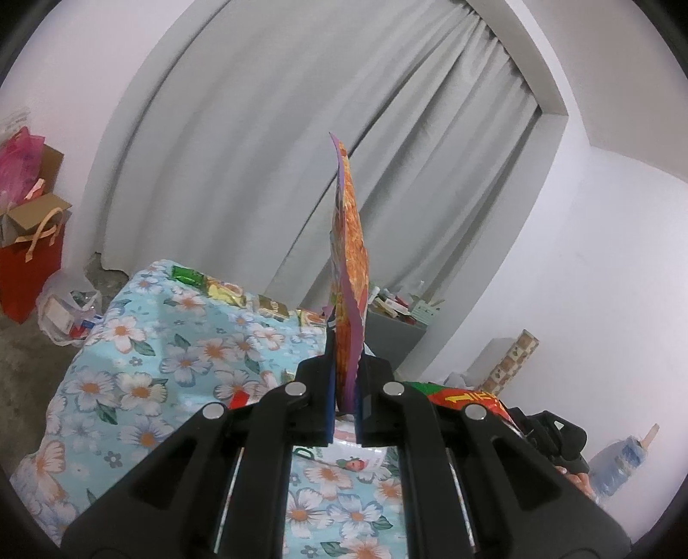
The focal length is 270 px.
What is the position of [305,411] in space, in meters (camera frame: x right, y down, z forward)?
(-0.012, 0.042, 0.072)

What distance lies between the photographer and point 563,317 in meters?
1.408

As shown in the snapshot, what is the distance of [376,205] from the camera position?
127.0cm

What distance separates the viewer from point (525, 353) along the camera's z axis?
144.9cm

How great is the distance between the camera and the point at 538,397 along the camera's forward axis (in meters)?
1.338

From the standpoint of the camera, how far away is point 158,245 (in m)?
0.900

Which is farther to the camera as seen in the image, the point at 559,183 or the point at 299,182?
the point at 559,183

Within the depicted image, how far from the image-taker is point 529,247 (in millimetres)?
1510

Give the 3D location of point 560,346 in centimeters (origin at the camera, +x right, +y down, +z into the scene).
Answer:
(151.6, 50.6, 134.9)

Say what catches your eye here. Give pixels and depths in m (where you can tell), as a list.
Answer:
- floral cloth (141,365): 0.230 m
- grey curtain (301,129): 0.968 m
- flat orange packet (348,241): 0.093 m
- plastic bag (69,309)
- red gift bag (30,266)

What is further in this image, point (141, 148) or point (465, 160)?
point (465, 160)

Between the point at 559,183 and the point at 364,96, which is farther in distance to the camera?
the point at 559,183

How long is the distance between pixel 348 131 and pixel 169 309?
104.8 cm

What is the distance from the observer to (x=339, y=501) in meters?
0.220

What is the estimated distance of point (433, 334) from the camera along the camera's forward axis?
1.696 meters

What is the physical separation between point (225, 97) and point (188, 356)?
96.1cm

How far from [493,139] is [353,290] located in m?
1.916

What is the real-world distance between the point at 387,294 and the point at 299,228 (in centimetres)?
69.3
